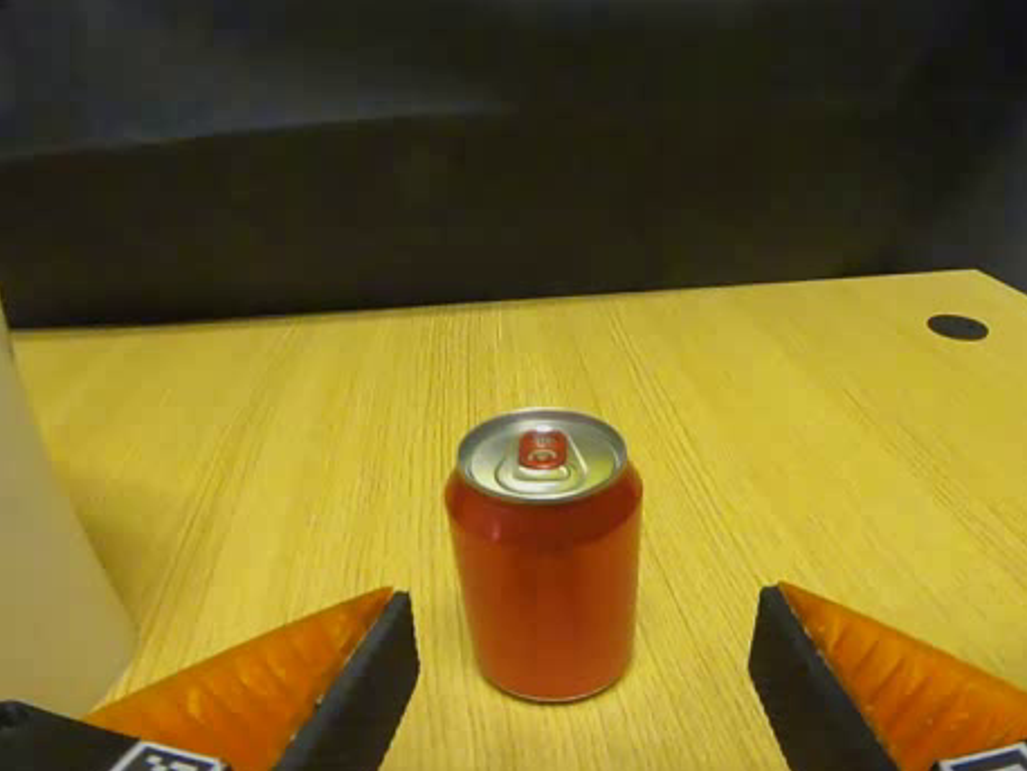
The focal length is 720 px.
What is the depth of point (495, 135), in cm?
50.3
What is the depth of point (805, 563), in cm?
29.7
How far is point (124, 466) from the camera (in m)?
0.345
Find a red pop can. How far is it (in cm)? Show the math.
Location: (544, 482)
Edges: (457, 555), (637, 555)
Size in the image = 637 - 457 = 180 px
Real size ~ 5.4 cm
Distance = focal length * real size / size in the image = 720 * 5.4 / 180 = 21.6 cm
